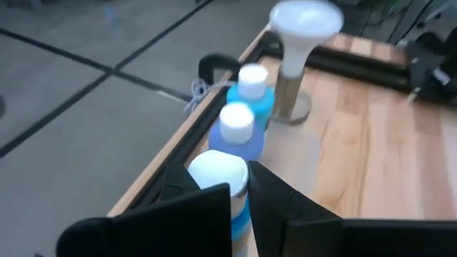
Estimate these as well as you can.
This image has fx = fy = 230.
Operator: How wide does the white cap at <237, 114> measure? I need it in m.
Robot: 0.026 m
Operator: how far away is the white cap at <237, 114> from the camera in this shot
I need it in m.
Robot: 0.182 m
